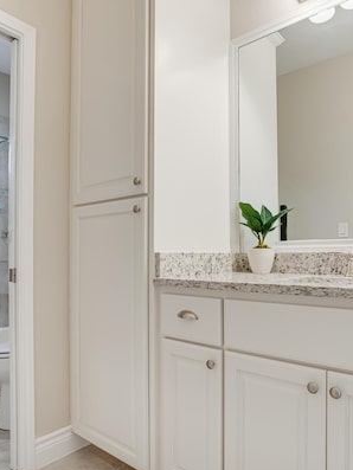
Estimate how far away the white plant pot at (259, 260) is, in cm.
162.0
